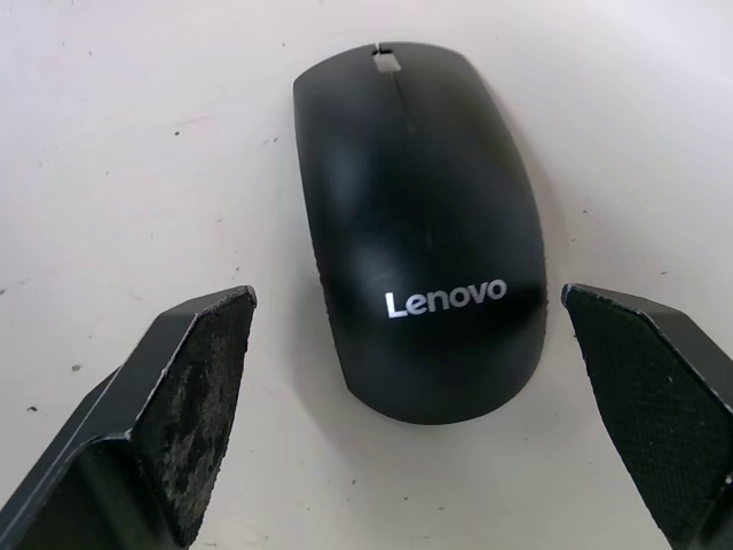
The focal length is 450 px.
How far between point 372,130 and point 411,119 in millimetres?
10

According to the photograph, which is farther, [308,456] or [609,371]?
[308,456]

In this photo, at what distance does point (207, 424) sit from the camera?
7.1 centimetres

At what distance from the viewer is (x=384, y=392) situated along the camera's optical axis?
0.331 feet

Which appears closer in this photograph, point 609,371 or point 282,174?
point 609,371

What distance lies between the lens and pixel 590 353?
9.0cm

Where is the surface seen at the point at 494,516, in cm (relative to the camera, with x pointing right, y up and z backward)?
(2.9, -5.5, -9.8)

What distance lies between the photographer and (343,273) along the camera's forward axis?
102mm

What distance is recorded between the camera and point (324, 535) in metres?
0.10

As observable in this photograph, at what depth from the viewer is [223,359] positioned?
8.1cm

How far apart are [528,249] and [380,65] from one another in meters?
0.07

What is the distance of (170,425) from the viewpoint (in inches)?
2.39

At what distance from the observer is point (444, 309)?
0.315 feet

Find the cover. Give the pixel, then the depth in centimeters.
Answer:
[420, 229], 10.0 centimeters

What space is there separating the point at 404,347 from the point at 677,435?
0.05 metres

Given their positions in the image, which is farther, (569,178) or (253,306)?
(569,178)

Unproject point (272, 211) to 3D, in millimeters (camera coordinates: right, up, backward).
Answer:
(-27, 17, -130)
